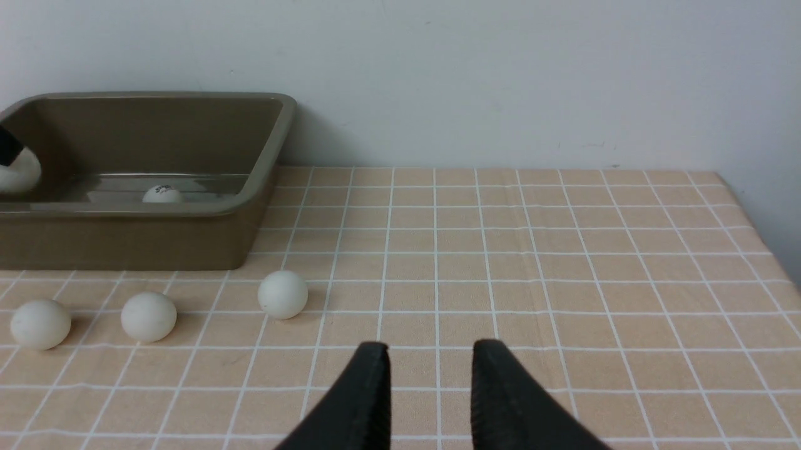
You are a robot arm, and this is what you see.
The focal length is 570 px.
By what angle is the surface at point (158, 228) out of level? Approx. 73°.
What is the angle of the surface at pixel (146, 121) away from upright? Approx. 4°.
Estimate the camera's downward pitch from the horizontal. Approx. 36°.
